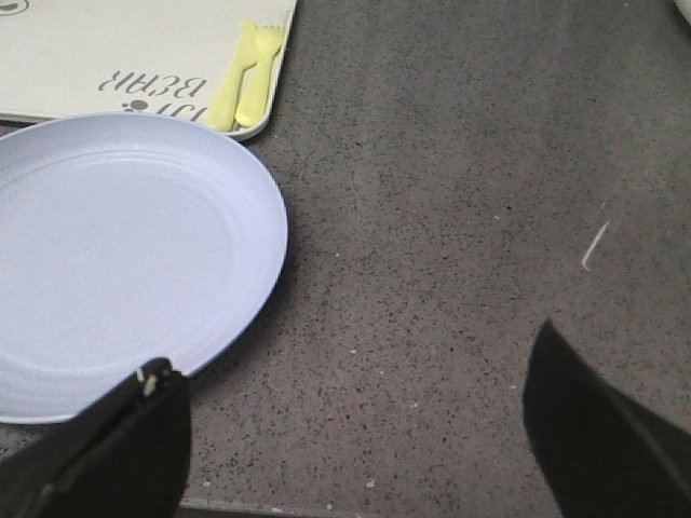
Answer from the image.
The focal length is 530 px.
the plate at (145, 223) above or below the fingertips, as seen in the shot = above
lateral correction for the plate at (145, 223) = left
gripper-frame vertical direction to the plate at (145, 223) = down
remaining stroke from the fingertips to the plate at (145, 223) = 23.7 cm
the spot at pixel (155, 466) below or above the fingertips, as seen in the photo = below
